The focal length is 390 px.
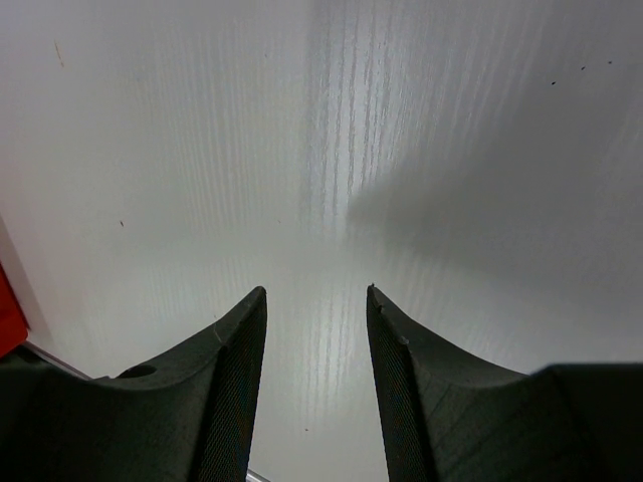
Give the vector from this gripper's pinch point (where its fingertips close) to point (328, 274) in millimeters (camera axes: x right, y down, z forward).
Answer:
(6, -5, 41)

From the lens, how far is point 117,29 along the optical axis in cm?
18.0

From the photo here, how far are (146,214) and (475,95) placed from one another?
0.19 metres

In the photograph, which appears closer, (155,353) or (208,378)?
(208,378)

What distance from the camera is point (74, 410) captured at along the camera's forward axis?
0.129 feet

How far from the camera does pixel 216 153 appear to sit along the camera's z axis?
18.7 cm

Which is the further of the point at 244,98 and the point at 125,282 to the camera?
the point at 125,282

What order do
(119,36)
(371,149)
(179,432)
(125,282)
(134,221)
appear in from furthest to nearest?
(125,282) → (134,221) → (119,36) → (371,149) → (179,432)

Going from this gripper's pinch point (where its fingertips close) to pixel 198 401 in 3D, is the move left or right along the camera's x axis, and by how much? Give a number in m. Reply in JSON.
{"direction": "left", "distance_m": 0.019}

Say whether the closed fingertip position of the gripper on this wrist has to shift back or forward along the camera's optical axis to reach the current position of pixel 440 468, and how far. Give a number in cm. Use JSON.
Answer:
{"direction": "back", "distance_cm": 8.4}

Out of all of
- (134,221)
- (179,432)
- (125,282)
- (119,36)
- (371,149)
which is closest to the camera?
(179,432)

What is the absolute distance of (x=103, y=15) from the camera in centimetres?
18.0

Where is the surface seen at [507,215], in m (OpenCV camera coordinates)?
(0.068, -0.010, 0.140)

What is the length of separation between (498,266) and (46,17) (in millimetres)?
244

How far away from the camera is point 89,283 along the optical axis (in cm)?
30.1

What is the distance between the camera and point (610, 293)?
5.39 inches

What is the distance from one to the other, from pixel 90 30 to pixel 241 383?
0.19 meters

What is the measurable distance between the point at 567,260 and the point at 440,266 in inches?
1.77

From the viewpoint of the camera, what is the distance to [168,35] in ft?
0.56

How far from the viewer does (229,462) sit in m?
0.09

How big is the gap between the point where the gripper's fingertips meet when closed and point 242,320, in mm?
45

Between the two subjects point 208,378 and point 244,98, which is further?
point 244,98

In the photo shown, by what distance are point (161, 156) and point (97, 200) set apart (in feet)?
0.24

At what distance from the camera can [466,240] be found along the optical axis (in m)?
0.15

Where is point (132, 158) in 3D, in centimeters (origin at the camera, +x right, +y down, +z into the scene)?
(-10.3, -4.6, 21.4)

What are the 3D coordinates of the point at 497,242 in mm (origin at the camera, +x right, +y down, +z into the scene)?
(67, 0, 146)

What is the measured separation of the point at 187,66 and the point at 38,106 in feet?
0.41
